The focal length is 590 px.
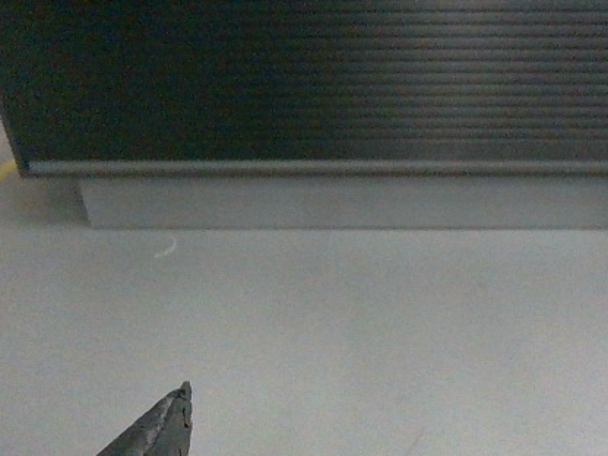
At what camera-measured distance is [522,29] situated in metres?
1.125

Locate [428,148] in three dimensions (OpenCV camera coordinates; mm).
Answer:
(274, -173, 1266)

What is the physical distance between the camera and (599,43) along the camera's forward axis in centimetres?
110.7

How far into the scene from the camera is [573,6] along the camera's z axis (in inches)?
42.89

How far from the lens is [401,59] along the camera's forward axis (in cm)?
119.5

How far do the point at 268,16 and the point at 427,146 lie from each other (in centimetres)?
41.7

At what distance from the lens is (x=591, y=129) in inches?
46.47

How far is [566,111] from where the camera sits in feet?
3.856

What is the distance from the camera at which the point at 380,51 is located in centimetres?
119.6

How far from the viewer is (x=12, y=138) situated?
1439mm

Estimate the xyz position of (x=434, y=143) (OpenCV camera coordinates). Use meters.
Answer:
(0.285, -0.182, 1.260)

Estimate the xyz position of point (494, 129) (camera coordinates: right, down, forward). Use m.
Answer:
(0.405, -0.209, 1.220)

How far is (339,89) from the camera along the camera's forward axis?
1.241 metres

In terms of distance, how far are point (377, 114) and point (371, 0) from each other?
22.3cm

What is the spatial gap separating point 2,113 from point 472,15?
1046 mm

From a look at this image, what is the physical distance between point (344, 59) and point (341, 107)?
0.098 metres
